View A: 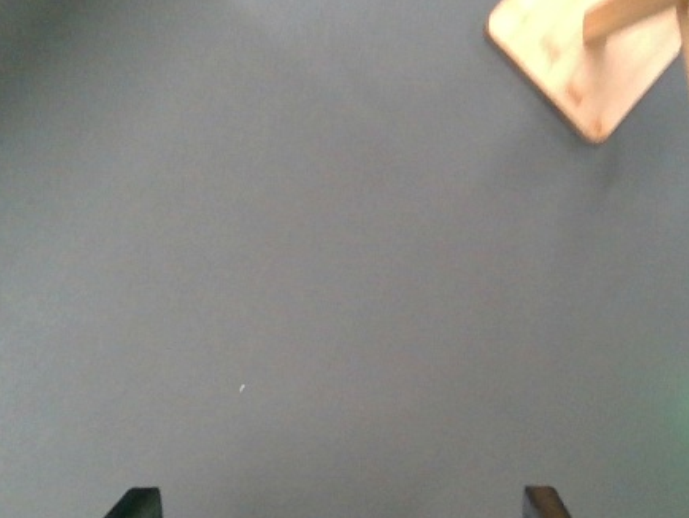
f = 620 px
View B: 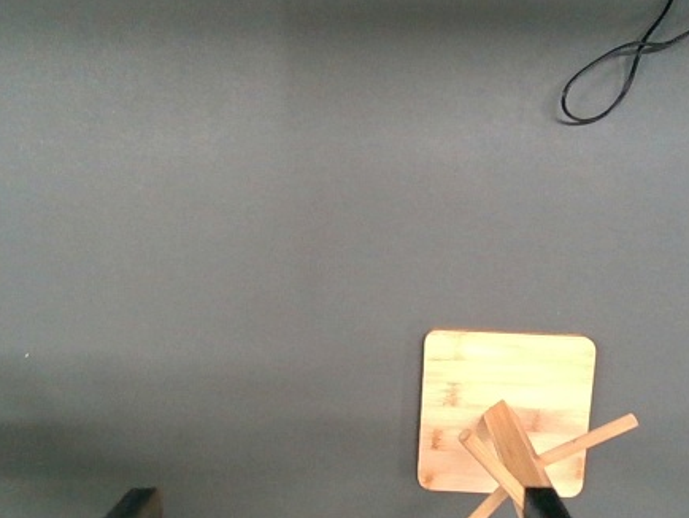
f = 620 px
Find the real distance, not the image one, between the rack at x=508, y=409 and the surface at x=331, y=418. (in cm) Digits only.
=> 17
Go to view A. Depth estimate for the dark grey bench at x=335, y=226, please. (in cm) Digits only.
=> 57
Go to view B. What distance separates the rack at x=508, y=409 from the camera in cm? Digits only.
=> 55
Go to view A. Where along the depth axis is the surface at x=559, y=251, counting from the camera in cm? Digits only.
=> 60
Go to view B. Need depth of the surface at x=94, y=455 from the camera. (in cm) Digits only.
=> 63
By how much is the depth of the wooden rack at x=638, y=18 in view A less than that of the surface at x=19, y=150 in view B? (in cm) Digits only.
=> 11
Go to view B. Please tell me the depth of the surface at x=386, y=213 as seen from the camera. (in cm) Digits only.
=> 57
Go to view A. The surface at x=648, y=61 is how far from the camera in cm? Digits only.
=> 58
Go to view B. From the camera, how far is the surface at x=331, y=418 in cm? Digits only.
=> 60
